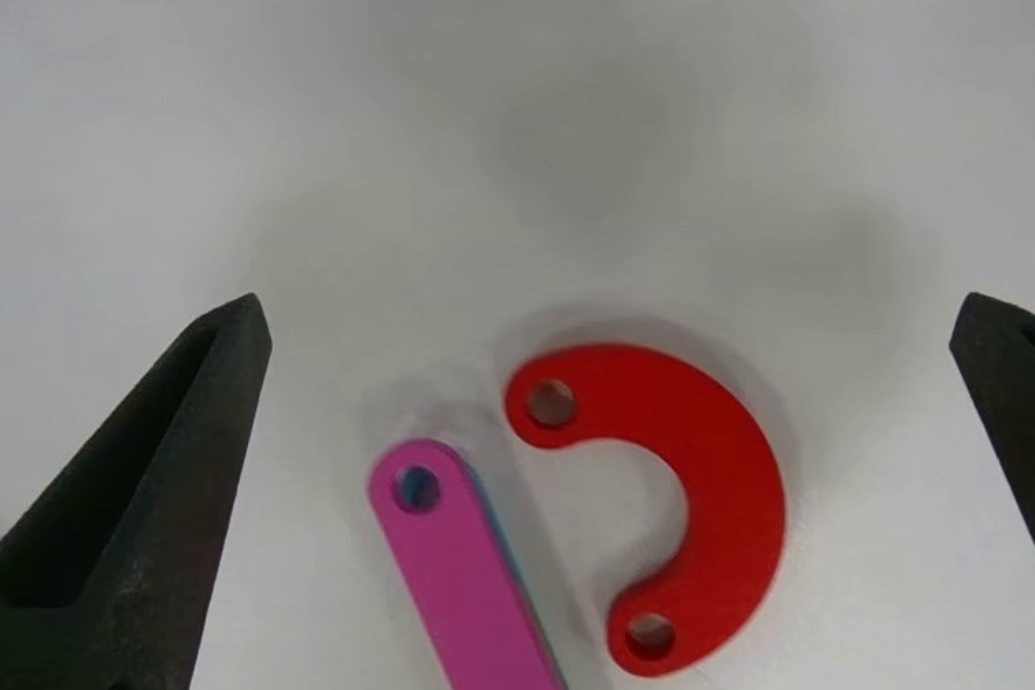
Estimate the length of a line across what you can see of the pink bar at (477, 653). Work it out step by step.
Real span ≈ 2.0 cm
Opposite edges: (444, 668), (536, 628)
Apparent span = sqrt((536 - 444)^2 + (668 - 628)^2) = 100 px
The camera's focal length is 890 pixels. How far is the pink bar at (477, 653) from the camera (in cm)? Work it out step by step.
Distance from the camera = focal length * real span / apparent span = 890 * 2.0 / 100 = 17.8 cm
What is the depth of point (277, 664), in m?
0.190
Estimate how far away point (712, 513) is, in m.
0.171
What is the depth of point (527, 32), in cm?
16.7
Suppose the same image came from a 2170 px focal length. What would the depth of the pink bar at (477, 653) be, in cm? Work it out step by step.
Distance from the camera = focal length * real span / apparent span = 2170 * 2.0 / 100 = 43.4 cm
